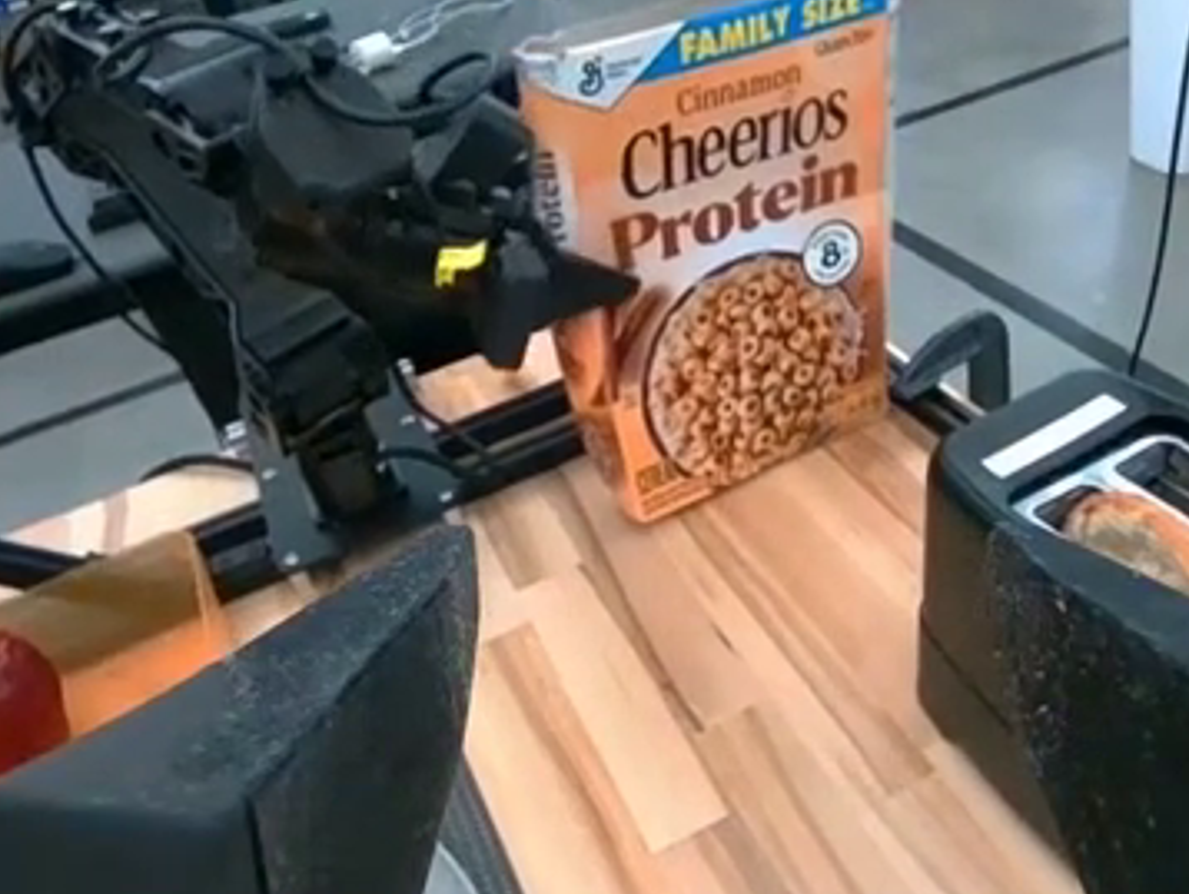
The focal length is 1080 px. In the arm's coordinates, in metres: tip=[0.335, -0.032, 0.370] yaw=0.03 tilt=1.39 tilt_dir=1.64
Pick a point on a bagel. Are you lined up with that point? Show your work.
Bagel: at (1184, 556)
Where the gripper would land if lowered vertically: below the picture
Offset right in the picture ≈ 0.148 m
Offset up in the picture ≈ 0.218 m
Picture right, in the arm's axes = (cos(yaw), sin(yaw)) = (cos(0.03), sin(0.03)) = (1.000, 0.030)
Picture up, in the arm's axes = (-sin(yaw), cos(yaw)) = (-0.030, 1.000)
Move = offset right × picture right + offset up × picture up = 0.148 × (1.000, 0.030) + 0.218 × (-0.030, 1.000) = (0.141, 0.222) m
Target = tip + move = (0.335, -0.032) + (0.141, 0.222) = (0.476, 0.190) m
Length of the move = √(0.141² + 0.222²) = 0.263 m
Lined up (within 0.02 m)? 0.263 ≥ 0.02, so no
